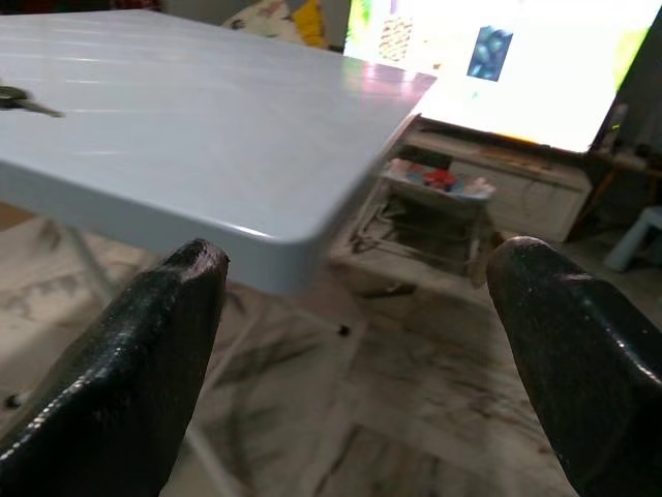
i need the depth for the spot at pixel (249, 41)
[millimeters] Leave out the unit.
851
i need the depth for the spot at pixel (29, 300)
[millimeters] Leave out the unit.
1118
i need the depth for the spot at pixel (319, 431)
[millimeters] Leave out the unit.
907
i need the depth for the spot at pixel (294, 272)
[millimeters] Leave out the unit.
250
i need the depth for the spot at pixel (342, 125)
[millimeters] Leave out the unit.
460
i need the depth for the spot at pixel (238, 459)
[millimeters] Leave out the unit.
839
